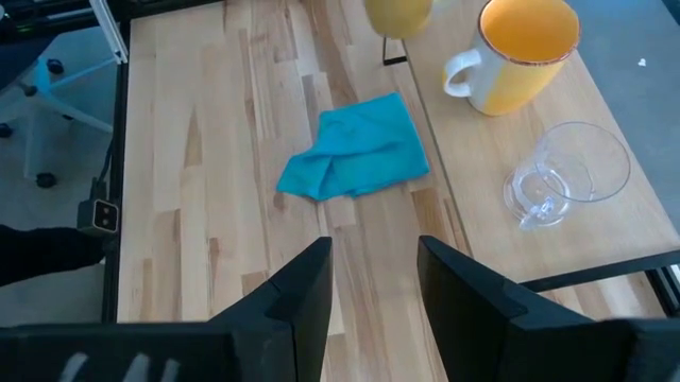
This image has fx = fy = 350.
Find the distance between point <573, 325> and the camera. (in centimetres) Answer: Point <573, 325> sits about 4.5 centimetres away.
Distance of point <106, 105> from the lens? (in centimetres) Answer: About 165.7 centimetres.
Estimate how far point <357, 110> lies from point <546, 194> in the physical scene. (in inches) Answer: ~12.2 inches
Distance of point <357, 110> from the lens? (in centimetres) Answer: 55.7 centimetres, roughly.
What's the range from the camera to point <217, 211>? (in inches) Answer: Point <217, 211> sits about 20.9 inches away.
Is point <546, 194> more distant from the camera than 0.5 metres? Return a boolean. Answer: False
